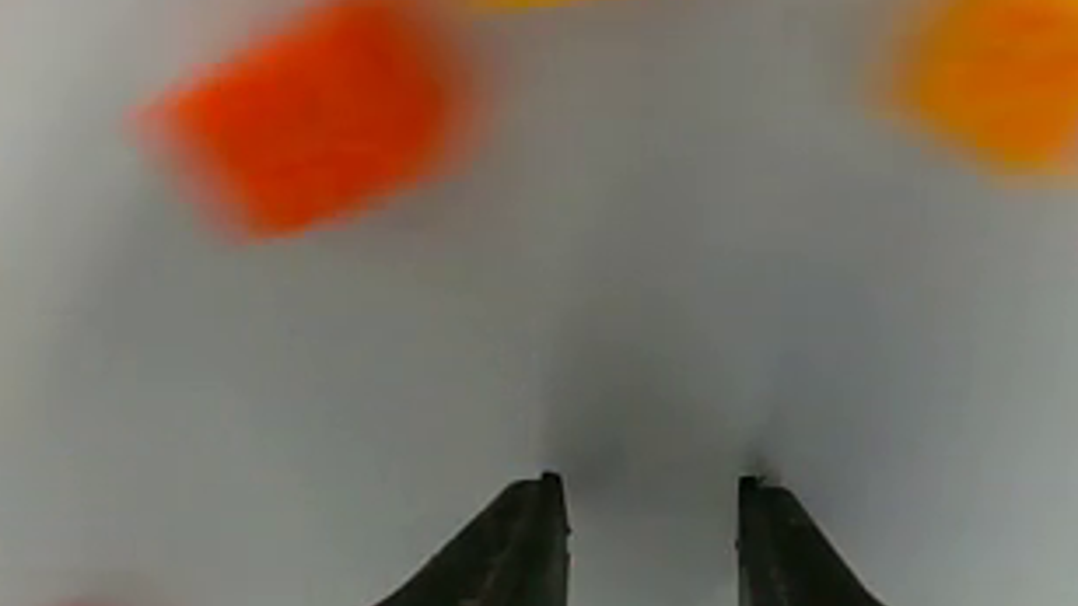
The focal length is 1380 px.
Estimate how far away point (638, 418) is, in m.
0.144
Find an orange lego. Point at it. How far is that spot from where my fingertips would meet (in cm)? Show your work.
Where the fingertips would meet: at (647, 515), depth ~ 14.9 cm
Orange lego: at (334, 113), depth ~ 12.0 cm
Ahead = object depth - fingertip depth = 12.0 - 14.9 = -2.9 cm
Right of the fingertips ~ -2.6 cm
Down from the fingertips ~ -3.9 cm
Straight-line distance = sqrt(ahead**2 + right**2 + down**2) = sqrt((-2.9)**2 + (-2.6)**2 + (-3.9)**2) = 5.5 cm
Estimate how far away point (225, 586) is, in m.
0.170
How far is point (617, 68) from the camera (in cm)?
12.2
